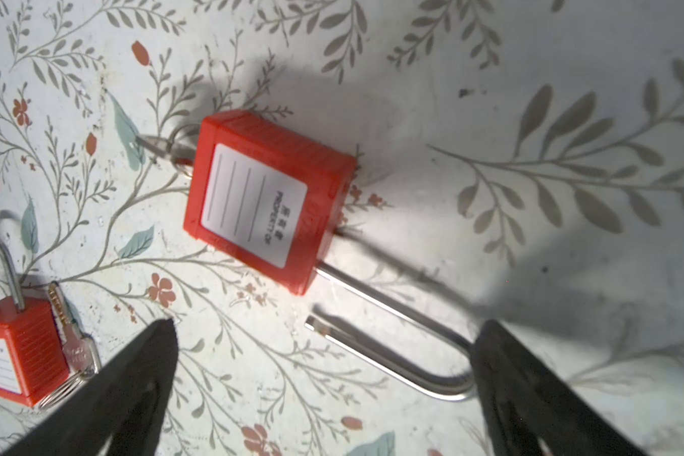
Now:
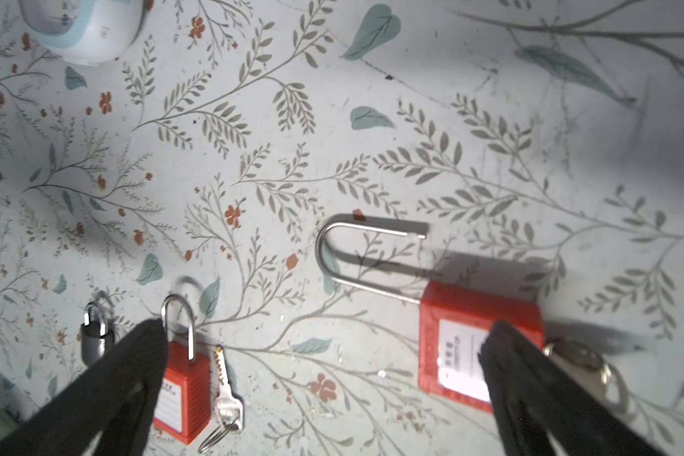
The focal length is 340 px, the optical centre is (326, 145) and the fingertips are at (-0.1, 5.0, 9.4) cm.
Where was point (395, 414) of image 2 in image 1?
[235, 293]
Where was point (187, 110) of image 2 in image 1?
out of view
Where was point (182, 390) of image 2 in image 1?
[7, 342]
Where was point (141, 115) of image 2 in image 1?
out of view
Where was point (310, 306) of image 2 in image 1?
[123, 194]
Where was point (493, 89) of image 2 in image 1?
out of view
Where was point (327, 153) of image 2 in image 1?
out of view
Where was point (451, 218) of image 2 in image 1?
[231, 5]
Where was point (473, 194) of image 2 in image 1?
out of view
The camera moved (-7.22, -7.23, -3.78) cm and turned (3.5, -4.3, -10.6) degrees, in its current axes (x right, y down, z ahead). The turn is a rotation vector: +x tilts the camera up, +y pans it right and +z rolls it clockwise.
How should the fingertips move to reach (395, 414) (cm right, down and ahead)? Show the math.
In image 1: (235, 293)
Lens distortion: small
With the camera's turn undone = (235, 293) rotated by (-3.5, 4.3, 10.6) degrees = (232, 298)
Shift in x = 232 - 395 = -163 px
Pixels from centre = 232 - 326 = -94 px
Depth = (focal length · move right - pixels from centre · move ahead) / shift = (340 · (-7.22) - (-94) · (-3.78)) / (-163) = (-2454.8 - 355.32) / (-163) = -2810.12 / (-163) = 17.2 cm
Right of the camera ≈ 3.5 cm
Down from the camera ≈ 12.8 cm
Offset = (right, down, depth) - fingertips = (3.5, 12.8, 17.2) - (-0.1, 5.0, 9.4) = (3.6, 7.8, 7.8) cm
If I closed now, would that point be between the fingertips? no
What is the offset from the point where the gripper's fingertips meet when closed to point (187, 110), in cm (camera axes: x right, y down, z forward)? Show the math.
In image 1: out of view, so can't triangulate
Depth by eye ≈ 22.6 cm
Right of the camera = (x - centre x) · depth / focal length = (187 - 326) · 22.6 / 340 = -9.2 cm
Down from the camera = (y - centre y) · depth / focal length = (110 - 145) · 22.6 / 340 = -2.3 cm
Offset = (right, down, depth) - fingertips = (-9.2, -2.3, 22.6) - (-0.1, 5.0, 9.4) = (-9.1, -7.3, 13.2) cm
If I closed now, would that point be between the fingertips? no
